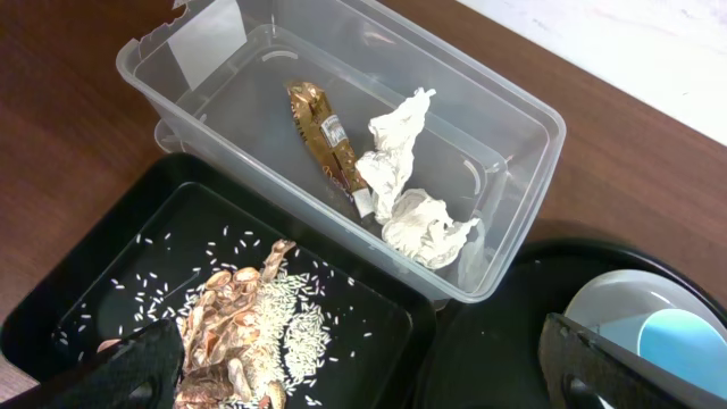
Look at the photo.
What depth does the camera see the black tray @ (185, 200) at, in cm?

33.5 centimeters

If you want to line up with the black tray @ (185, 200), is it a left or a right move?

left

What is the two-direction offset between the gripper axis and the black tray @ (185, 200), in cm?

left by 16.3 centimeters / down by 7.2 centimeters

